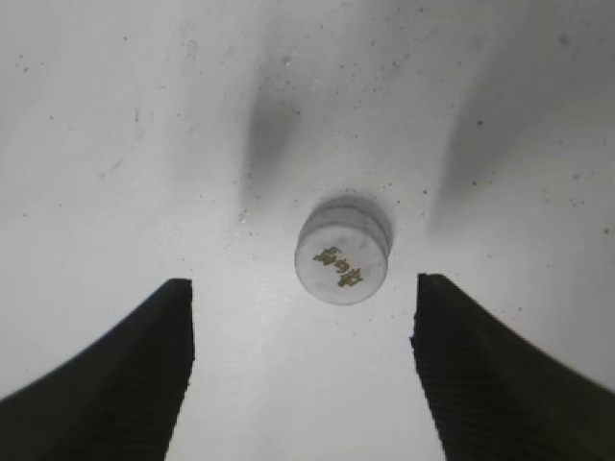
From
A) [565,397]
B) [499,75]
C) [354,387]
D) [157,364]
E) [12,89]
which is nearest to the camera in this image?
[565,397]

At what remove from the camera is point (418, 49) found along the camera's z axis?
12.5 centimetres

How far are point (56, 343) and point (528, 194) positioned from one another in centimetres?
17.8

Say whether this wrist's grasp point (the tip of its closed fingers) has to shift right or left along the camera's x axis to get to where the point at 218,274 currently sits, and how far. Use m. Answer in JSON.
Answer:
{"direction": "left", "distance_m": 0.030}

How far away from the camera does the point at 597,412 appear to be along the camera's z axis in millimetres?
65

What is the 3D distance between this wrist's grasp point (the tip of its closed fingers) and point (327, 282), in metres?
0.02

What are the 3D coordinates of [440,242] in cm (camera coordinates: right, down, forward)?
(4.0, 0.9, 14.5)

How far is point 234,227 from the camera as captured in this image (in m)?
0.15

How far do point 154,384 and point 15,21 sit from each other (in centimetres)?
11.5

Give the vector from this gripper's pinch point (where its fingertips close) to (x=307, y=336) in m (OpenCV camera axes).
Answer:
(0.000, 0.018, 0.045)

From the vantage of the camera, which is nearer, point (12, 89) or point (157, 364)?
point (157, 364)

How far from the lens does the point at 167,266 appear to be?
16.4 centimetres

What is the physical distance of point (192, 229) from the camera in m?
0.16

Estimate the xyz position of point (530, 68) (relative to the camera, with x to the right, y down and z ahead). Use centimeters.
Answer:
(5.7, -3.7, 12.3)

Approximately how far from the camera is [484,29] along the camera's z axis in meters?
0.12

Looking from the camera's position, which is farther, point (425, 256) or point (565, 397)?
point (425, 256)

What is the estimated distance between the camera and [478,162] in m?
0.13

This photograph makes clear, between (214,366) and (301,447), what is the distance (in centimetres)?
4.8

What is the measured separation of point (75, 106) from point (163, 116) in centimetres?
2.8

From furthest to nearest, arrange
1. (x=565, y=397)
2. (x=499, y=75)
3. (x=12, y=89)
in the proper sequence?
(x=12, y=89) → (x=499, y=75) → (x=565, y=397)

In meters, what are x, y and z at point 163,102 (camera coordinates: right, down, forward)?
(-0.044, -0.033, 0.142)

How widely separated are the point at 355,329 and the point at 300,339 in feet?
0.07

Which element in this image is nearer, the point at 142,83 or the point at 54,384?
the point at 54,384

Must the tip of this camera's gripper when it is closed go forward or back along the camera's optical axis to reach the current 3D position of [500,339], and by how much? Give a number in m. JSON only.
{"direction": "back", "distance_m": 0.034}

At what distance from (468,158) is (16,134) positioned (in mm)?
141

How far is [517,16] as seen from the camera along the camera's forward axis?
119 mm

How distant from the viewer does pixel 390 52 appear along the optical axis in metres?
0.13
